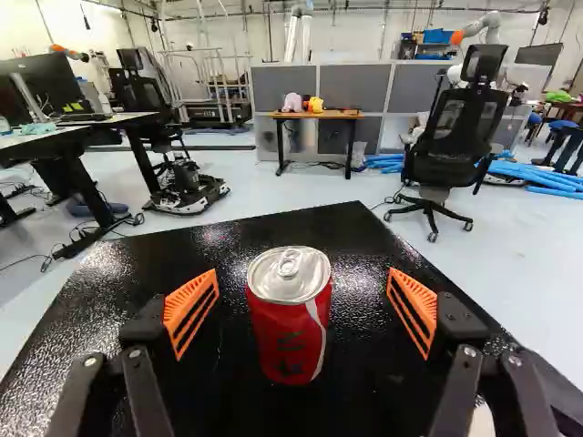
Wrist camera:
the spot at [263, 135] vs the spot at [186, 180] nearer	The spot at [186, 180]
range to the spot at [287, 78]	2.61 m
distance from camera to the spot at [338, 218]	0.40 m
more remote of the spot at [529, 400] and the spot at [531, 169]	The spot at [531, 169]
